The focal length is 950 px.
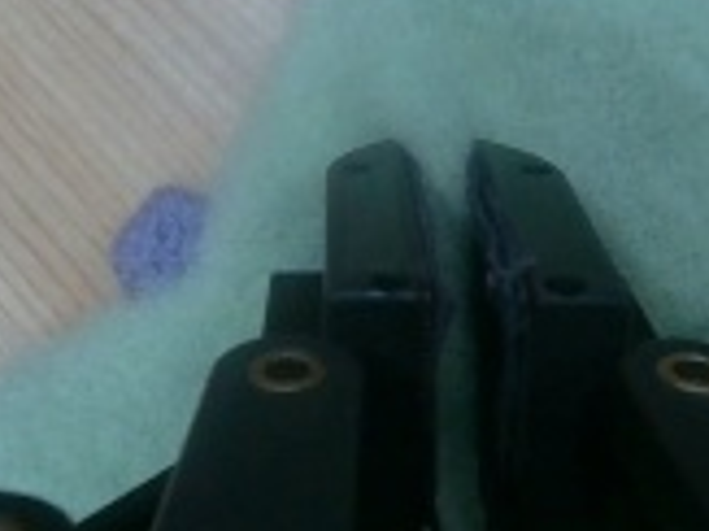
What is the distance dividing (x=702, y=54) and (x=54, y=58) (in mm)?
87

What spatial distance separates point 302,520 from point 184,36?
0.307 feet

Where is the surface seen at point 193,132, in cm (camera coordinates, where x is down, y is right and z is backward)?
(-1.8, -2.2, -12.9)

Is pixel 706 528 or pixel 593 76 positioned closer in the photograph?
pixel 706 528

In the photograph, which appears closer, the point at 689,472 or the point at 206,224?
the point at 689,472

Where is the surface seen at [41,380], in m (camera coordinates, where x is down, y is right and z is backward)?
(0.013, -0.036, -0.109)

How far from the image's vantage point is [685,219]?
95 mm

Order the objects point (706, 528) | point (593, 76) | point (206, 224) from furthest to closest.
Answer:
point (206, 224) > point (593, 76) > point (706, 528)

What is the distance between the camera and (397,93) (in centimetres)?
9.6

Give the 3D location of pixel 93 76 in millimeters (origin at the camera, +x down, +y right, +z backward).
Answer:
(-27, -37, -131)

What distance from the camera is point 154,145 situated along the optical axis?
12.8 centimetres

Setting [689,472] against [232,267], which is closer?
[689,472]

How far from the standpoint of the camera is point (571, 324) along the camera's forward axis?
0.232ft

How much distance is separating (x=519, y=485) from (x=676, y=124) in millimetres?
40

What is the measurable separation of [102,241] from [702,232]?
74 millimetres

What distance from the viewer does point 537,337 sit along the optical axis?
0.233 feet

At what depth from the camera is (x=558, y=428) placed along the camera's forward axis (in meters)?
0.07

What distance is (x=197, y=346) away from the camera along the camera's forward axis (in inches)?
3.88

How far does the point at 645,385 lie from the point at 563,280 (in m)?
0.01

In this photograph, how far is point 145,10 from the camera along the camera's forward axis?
0.14 metres

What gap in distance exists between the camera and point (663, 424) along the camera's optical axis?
2.49 inches

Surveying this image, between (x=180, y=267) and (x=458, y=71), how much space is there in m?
0.04

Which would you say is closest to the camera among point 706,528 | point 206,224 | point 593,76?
point 706,528
